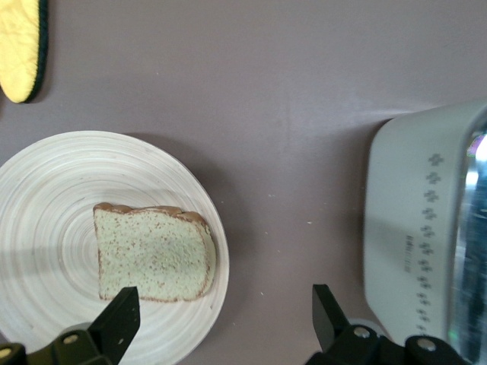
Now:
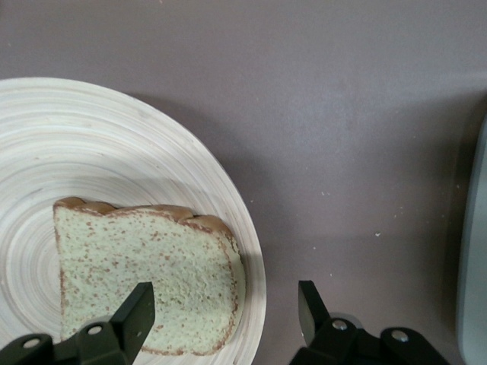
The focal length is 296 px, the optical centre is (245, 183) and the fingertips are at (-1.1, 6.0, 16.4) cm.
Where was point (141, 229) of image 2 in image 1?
[148, 221]
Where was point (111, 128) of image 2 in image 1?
[128, 159]
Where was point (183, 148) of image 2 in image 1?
[173, 170]
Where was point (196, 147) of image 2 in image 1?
[181, 169]
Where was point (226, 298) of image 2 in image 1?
[202, 262]
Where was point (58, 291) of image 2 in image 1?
[96, 264]
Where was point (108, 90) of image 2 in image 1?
[126, 136]
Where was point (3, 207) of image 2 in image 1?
[60, 210]
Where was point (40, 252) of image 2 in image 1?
[84, 238]
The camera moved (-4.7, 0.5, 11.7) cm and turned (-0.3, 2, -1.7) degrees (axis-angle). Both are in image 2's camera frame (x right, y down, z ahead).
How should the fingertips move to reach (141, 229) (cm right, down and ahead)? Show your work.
In image 1: (148, 221)
Lens distortion: small
With the camera's turn undone = (148, 221) rotated by (0.3, -2, 1.7) degrees = (135, 217)
Shift in y = 217 - 229 = -12 px
Pixels from centre = 217 - 183 = 34 px
Depth = (focal length · move down - pixels from centre · move ahead) / shift = (296 · 0.5 - 34 · 11.7) / (-12) = (148 - 397.8) / (-12) = -249.8 / (-12) = 20.8 cm
Right of the camera = (x - centre x) · depth / focal length = (141 - 245) · 20.8 / 296 = -7.3 cm
Down from the camera = (y - centre y) · depth / focal length = (229 - 183) · 20.8 / 296 = 3.2 cm
Offset = (right, down, depth) - fingertips = (-7.3, 3.2, 20.8) - (-1.1, 6.0, 16.4) = (-6.2, -2.8, 4.4) cm
If I closed now, would that point be between the fingertips? no
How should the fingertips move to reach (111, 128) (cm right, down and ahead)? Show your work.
In image 1: (128, 159)
Lens distortion: small
With the camera's turn undone = (128, 159) rotated by (0.3, -2, 1.7) degrees = (117, 153)
Shift in y = 153 - 128 = 25 px
Pixels from centre = 153 - 183 = -30 px
Depth = (focal length · move down - pixels from centre · move ahead) / shift = (296 · 0.5 - (-30) · 11.7) / 25 = (148 - (-351)) / 25 = 499 / 25 = 20.0 cm
Right of the camera = (x - centre x) · depth / focal length = (111 - 245) · 20.0 / 296 = -9.1 cm
Down from the camera = (y - centre y) · depth / focal length = (128 - 183) · 20.0 / 296 = -3.7 cm
Offset = (right, down, depth) - fingertips = (-9.1, -3.7, 20.0) - (-1.1, 6.0, 16.4) = (-8.0, -9.7, 3.6) cm
If I closed now, would that point be between the fingertips? no
